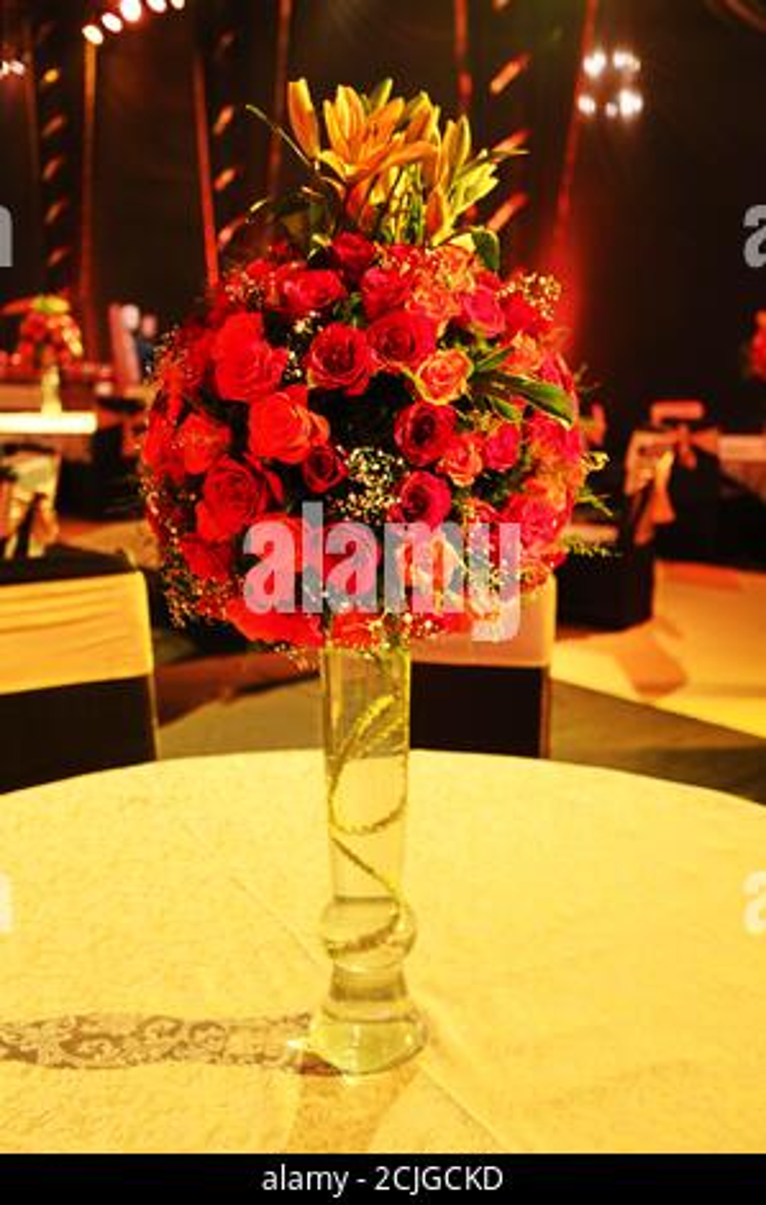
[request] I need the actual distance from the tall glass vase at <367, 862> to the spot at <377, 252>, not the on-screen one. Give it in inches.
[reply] 22.4 in
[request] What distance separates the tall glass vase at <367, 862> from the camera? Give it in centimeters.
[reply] 184.8 cm
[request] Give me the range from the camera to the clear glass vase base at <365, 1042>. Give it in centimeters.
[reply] 183.2 cm
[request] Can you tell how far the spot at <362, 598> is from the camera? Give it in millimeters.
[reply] 1746 mm
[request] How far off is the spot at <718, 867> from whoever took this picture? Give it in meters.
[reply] 2.277 m
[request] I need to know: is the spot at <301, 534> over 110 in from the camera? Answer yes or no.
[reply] no
